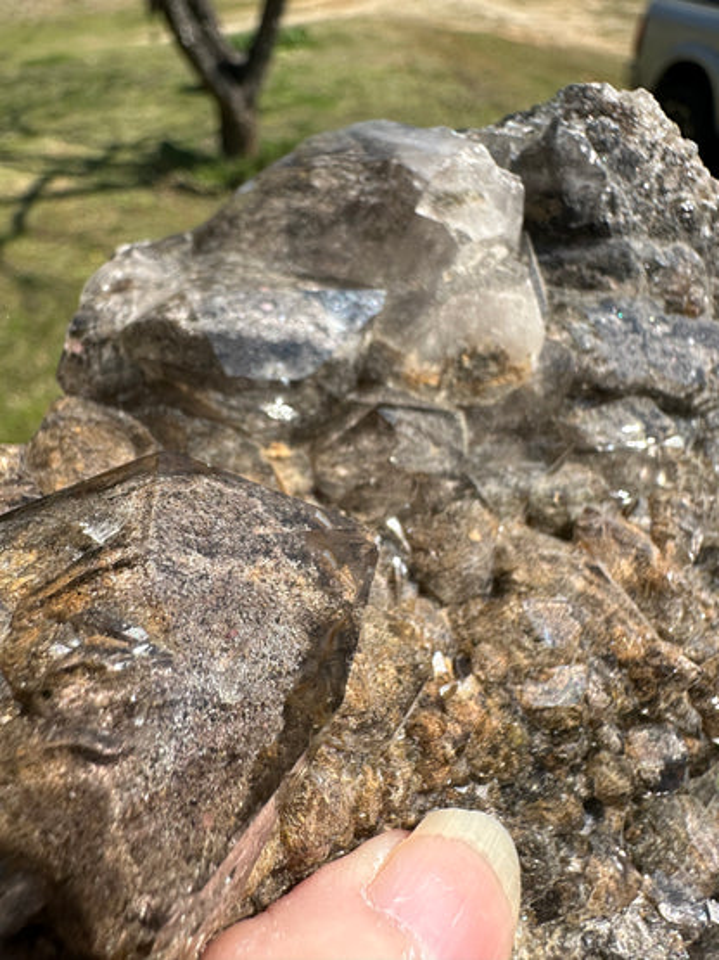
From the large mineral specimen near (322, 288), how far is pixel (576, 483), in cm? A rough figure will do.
roughly 4 centimeters
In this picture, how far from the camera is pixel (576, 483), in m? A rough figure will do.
roughly 0.16 meters
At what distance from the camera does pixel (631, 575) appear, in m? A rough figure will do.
roughly 0.16 meters
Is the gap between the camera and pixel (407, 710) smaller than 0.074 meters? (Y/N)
N
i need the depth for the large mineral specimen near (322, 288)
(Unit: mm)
roughly 161 millimeters
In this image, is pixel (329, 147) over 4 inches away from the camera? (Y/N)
Y
